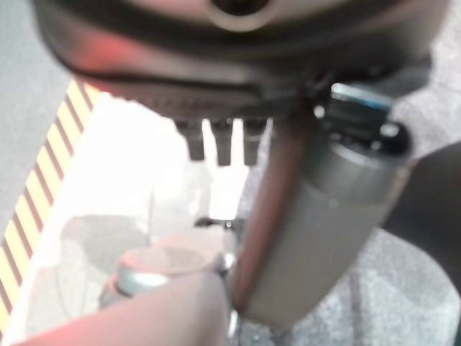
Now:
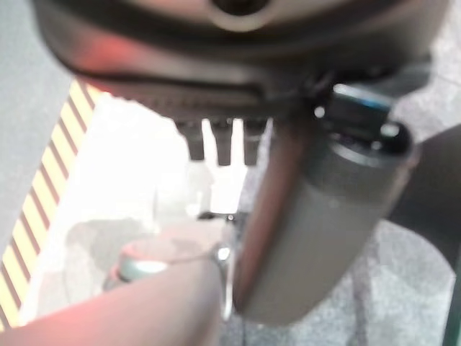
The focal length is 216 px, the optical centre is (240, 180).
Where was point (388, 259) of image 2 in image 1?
[388, 271]
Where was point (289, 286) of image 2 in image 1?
on the gripper
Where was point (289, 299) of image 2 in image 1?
on the gripper
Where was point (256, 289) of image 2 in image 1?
on the gripper
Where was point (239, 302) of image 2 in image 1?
on the gripper
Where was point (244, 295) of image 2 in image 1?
on the gripper
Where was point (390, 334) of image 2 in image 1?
out of view
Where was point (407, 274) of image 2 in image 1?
[406, 286]
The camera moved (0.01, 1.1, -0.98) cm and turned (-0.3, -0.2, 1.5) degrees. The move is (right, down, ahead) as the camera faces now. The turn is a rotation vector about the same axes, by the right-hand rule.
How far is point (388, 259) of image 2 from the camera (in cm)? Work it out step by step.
In image 1: (388, 271)
Lens distortion: small
Corrected for the turn = (388, 271) rotated by (0.3, 0.2, -1.5) degrees = (391, 266)
Parallax in y = 266 − 259 = 7 px, too small to triangulate
Estimated depth ≈ 49.8 cm
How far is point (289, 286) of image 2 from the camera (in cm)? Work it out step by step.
In image 1: it moves with the camera, so can't triangulate
Estimated depth ≈ 6.7 cm
